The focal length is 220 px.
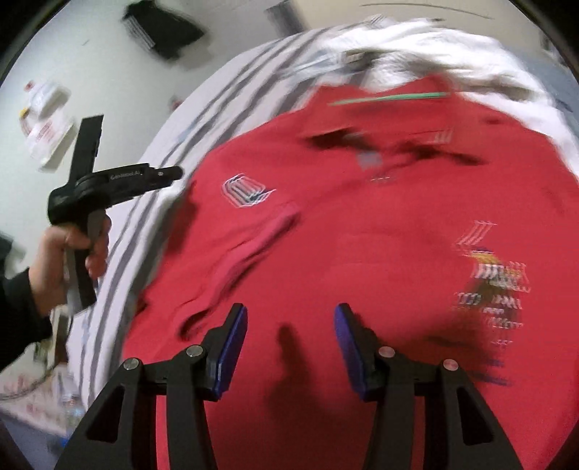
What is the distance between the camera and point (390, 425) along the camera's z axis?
0.132 feet

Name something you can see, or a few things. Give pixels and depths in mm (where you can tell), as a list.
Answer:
- dark garment (163,28)
- striped badge (246,191): 199 mm
- embroidered logo (488,278)

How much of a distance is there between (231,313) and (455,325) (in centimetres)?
11.7

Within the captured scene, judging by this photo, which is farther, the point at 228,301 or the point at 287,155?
the point at 287,155

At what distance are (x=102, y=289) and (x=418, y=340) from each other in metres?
0.44

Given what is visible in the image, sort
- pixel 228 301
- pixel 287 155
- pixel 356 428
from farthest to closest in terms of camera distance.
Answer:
pixel 287 155 > pixel 228 301 > pixel 356 428

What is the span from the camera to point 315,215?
0.508 ft

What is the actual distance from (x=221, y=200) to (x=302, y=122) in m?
0.11

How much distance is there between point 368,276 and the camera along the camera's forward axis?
120 millimetres

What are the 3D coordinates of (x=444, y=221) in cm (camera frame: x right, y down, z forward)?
(9.9, -1.7, 11.5)

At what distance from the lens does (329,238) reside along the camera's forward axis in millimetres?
141

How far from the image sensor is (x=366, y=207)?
0.455ft

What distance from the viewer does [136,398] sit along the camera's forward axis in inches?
1.75

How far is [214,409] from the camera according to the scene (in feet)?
0.39

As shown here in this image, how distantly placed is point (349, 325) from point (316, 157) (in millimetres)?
143

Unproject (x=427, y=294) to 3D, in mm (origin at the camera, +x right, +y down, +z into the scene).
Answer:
(75, 25, 102)

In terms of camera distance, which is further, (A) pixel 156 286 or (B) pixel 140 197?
(B) pixel 140 197

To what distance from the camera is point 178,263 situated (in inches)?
7.74
